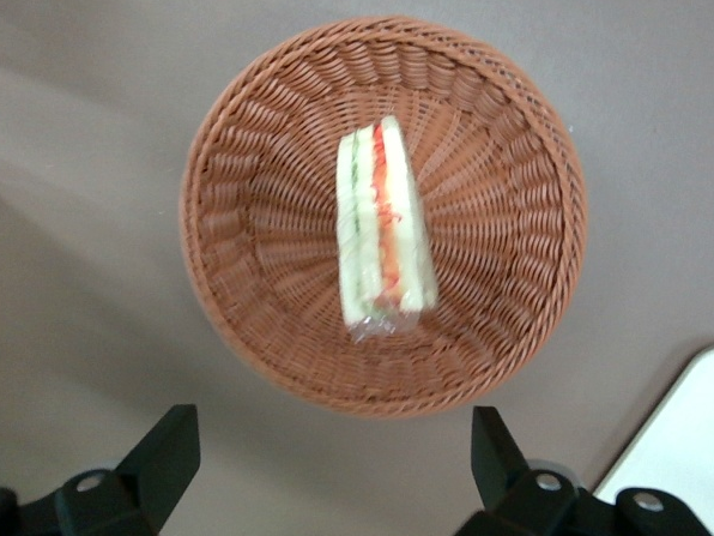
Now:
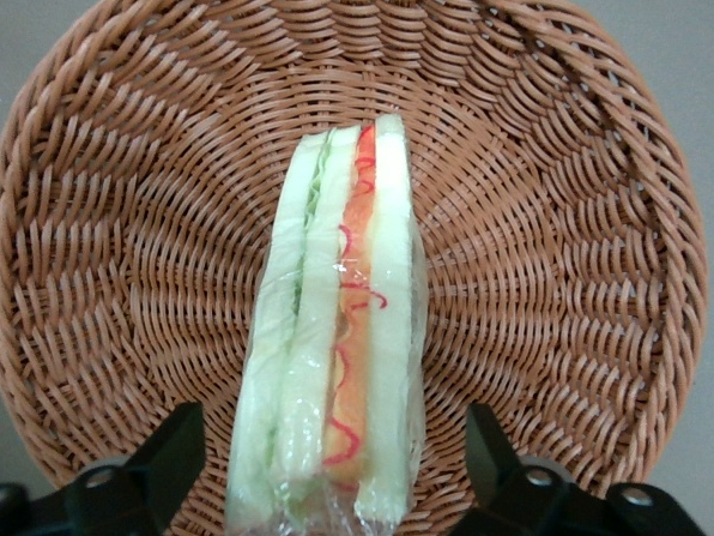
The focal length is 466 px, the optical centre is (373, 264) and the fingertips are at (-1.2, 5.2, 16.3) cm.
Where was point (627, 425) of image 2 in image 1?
[555, 268]
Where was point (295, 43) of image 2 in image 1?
[327, 83]
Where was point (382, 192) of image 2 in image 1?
[390, 162]
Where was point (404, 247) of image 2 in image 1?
[406, 190]
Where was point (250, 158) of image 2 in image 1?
[311, 156]
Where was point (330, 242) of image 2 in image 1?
[367, 194]
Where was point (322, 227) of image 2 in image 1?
[362, 187]
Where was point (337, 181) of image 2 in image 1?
[366, 160]
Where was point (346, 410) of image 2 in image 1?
[390, 267]
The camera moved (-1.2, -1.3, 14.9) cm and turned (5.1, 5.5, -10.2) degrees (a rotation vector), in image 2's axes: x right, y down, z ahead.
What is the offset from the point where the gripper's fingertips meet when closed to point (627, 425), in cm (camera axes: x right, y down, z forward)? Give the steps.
Match in image 1: (555, 268)
Lens distortion: small
Without the rotation = (555, 268) rotated by (-5.1, -5.5, 10.2) degrees = (499, 336)
Shift in x = 499 - 627 = -128 px
Pixels from centre = 499 - 373 = 126 px
Depth = (focal length · move right - pixels from centre · move ahead) / shift = (466 · (-1.2) - 126 · 14.9) / (-128) = (-559.2 - 1877.4) / (-128) = -2436.6 / (-128) = 19.0 cm
Right of the camera = (x - centre x) · depth / focal length = (627 - 373) · 19.0 / 466 = 10.4 cm
Down from the camera = (y - centre y) · depth / focal length = (425 - 264) · 19.0 / 466 = 6.6 cm
From the fingertips = (right, down, depth) - fingertips = (10.4, 6.6, 19.0) - (-1.2, 5.2, 16.3) = (11.6, 1.4, 2.7) cm
Would the fingertips close on that exact spot? no
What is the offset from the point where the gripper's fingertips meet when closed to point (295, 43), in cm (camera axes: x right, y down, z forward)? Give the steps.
Match in image 1: (327, 83)
Lens distortion: small
Without the rotation = (327, 83) rotated by (-5.1, -5.5, 10.2) degrees = (312, 118)
Shift in y = 118 - 43 = 75 px
Pixels from centre = 118 - 264 = -146 px
Depth = (focal length · move down - pixels from centre · move ahead) / shift = (466 · (-1.3) - (-146) · 14.9) / 75 = (-605.8 - (-2175.4)) / 75 = 1569.6 / 75 = 20.9 cm
Right of the camera = (x - centre x) · depth / focal length = (295 - 373) · 20.9 / 466 = -3.5 cm
Down from the camera = (y - centre y) · depth / focal length = (43 - 264) · 20.9 / 466 = -9.9 cm
From the fingertips = (right, down, depth) - fingertips = (-3.5, -9.9, 20.9) - (-1.2, 5.2, 16.3) = (-2.3, -15.1, 4.6) cm
Would the fingertips close on that exact spot? no
